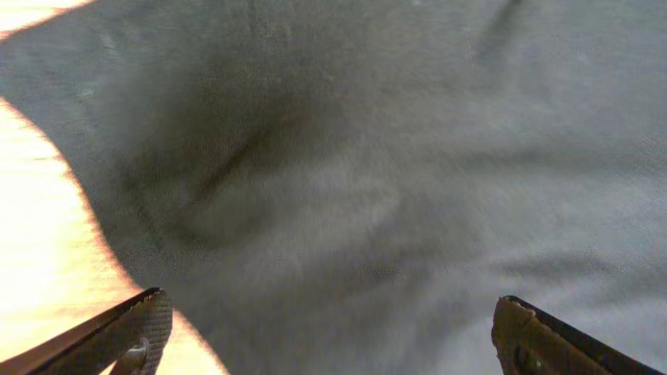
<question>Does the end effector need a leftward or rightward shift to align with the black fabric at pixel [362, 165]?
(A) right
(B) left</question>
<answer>A</answer>
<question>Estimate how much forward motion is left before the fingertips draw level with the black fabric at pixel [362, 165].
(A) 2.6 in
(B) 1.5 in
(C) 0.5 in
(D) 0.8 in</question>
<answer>A</answer>
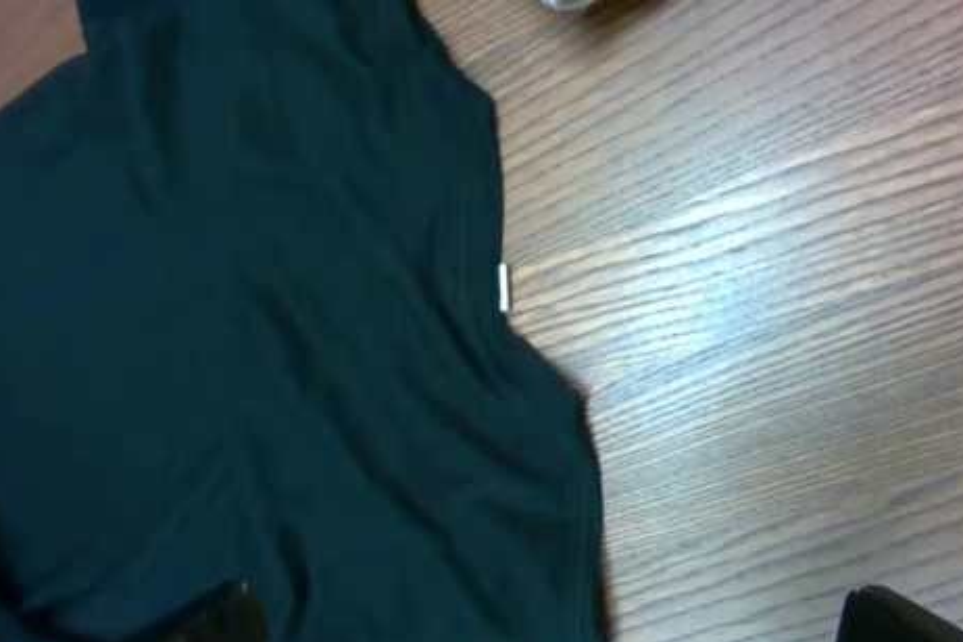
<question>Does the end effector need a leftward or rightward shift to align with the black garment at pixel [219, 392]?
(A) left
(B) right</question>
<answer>A</answer>
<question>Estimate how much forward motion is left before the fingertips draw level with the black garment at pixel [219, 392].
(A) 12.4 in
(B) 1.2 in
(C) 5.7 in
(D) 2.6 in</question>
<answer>A</answer>
